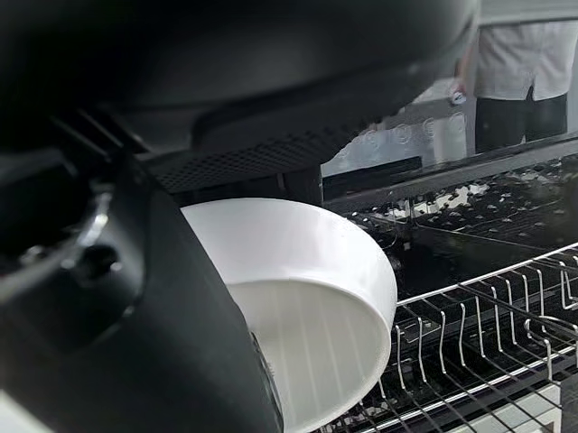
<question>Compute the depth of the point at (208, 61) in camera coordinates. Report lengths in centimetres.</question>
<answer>4.6 centimetres</answer>
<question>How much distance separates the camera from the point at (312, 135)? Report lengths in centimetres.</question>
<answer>7.3 centimetres</answer>
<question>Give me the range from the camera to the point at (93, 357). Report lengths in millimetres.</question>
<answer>41 millimetres</answer>
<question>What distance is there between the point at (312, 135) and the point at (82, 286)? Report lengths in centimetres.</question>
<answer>5.9 centimetres</answer>
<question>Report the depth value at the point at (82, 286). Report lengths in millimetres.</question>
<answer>39 millimetres</answer>
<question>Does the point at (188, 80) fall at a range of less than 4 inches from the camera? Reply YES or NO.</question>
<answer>YES</answer>
